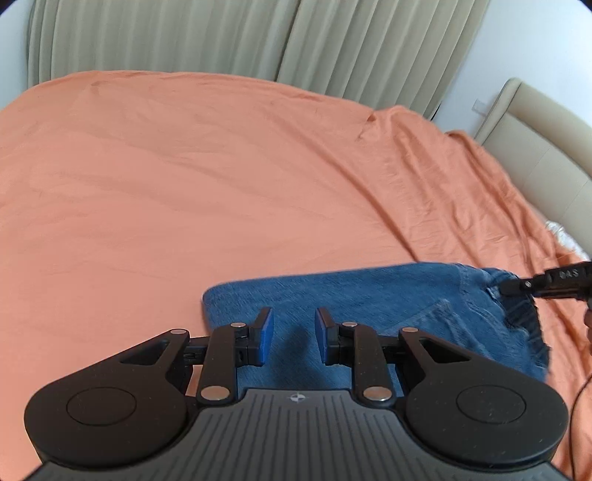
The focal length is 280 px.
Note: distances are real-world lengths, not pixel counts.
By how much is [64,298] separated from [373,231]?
35.6cm

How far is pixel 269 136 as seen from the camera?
461 mm

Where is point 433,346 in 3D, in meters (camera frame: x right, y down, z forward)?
(0.048, 0.035, 0.085)

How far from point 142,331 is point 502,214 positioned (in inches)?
28.78

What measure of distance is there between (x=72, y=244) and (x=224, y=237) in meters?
0.16

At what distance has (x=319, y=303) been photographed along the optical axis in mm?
207

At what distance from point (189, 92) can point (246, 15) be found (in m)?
0.72

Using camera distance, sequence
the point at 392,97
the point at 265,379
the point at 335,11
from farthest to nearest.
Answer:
the point at 392,97
the point at 335,11
the point at 265,379

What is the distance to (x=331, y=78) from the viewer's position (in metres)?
1.25

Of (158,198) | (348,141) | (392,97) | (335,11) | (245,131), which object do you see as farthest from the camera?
(392,97)

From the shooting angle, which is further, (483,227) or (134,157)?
(483,227)

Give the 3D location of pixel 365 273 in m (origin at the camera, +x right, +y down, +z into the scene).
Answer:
(0.060, 0.022, 0.239)

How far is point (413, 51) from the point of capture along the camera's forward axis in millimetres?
1174

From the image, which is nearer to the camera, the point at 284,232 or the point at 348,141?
the point at 284,232

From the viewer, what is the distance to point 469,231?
456 millimetres

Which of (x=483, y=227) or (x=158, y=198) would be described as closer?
(x=158, y=198)

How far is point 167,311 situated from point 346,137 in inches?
21.46

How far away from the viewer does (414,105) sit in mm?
1491

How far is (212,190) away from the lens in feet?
1.02

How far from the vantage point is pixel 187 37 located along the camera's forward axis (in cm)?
85.9

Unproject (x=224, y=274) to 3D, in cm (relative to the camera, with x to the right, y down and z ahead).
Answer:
(-6.5, 2.3, 24.0)

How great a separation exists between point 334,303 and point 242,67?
124.8 centimetres

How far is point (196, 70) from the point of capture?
3.263 ft
